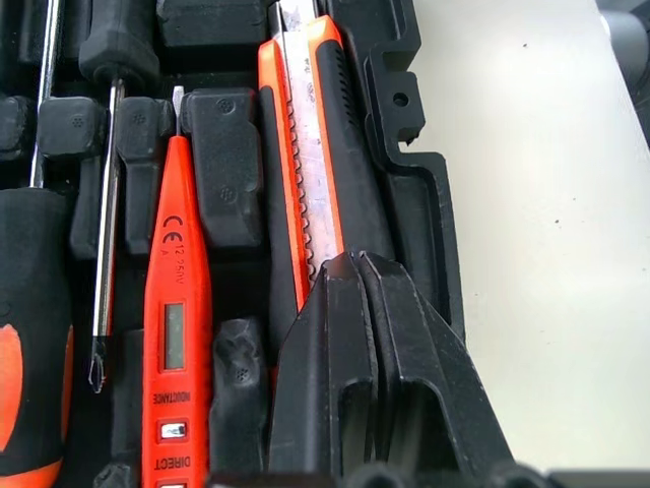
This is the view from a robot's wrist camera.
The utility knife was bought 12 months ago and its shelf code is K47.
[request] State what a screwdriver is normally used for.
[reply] Turning screws
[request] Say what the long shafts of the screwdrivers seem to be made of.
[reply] Shiny metal
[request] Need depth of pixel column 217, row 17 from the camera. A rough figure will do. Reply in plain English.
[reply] The distance from the camera to pixel column 217, row 17 is 131 mm.
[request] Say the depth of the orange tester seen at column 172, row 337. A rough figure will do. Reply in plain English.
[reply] Seen from the camera, the orange tester seen at column 172, row 337 lies at a depth of 104 mm.
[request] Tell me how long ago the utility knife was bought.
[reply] The utility knife was bought 12 months ago.
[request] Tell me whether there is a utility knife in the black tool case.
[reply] Yes, there is a utility knife in the case.
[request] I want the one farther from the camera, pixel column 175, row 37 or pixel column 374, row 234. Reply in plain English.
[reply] When pixel column 175, row 37 and pixel column 374, row 234 are compared by camera distance, the farther is pixel column 175, row 37.
